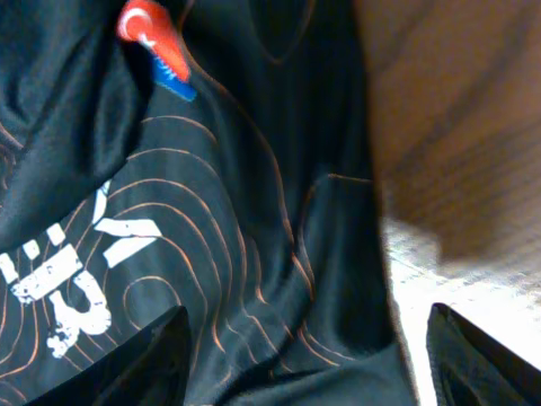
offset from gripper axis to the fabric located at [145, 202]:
left by 0.06 m; up by 0.01 m
